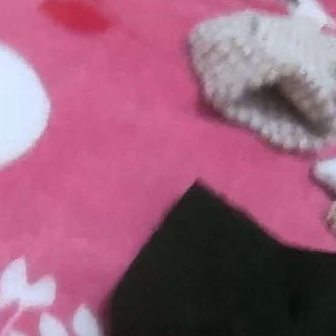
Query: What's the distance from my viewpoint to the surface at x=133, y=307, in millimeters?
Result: about 164 mm
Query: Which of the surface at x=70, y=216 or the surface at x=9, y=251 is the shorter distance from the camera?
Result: the surface at x=9, y=251
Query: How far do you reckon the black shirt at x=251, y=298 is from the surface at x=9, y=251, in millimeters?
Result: about 103 mm
